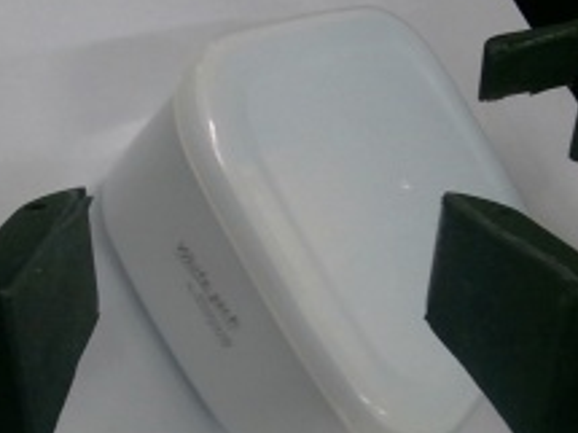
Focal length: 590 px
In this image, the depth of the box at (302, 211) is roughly 13.6cm.
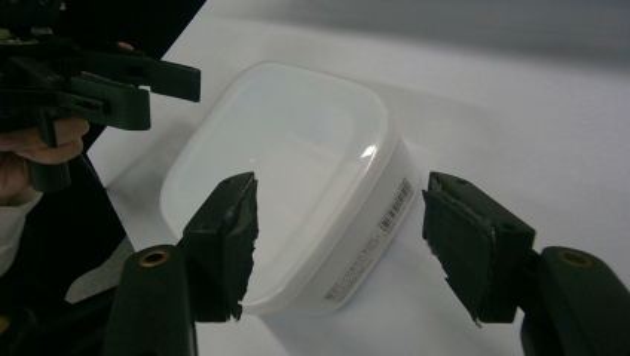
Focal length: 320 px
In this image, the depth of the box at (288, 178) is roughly 14.5cm.
